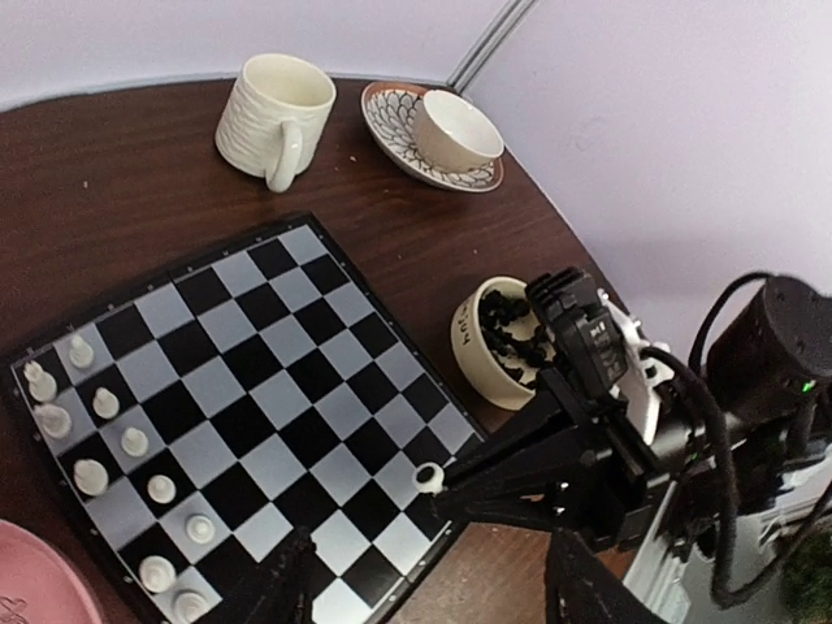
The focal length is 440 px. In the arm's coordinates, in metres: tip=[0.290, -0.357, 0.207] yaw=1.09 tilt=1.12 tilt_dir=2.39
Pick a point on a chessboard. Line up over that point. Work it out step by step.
Chessboard: at (243, 395)
Going straight down, the gripper lands at: (284, 570)
Gap right in the image ≈ -0.042 m
Gap up in the image ≈ 0.104 m
Image right, in the arm's axes = (cos(yaw), sin(yaw)) = (cos(1.09), sin(1.09)) = (0.462, 0.887)
Image up, in the arm's axes = (-sin(yaw), cos(yaw)) = (-0.887, 0.462)
Move = gap right · image right + gap up · image up = -0.042 · (0.462, 0.887) + 0.104 · (-0.887, 0.462) = (-0.112, 0.011) m
Target = tip + move = (0.290, -0.357) + (-0.112, 0.011) = (0.178, -0.346) m
Length of the move = √((-0.112)² + 0.011²) = 0.113 m
Lined up to begin with (within 0.02 m)? 0.113 ≥ 0.02, so no
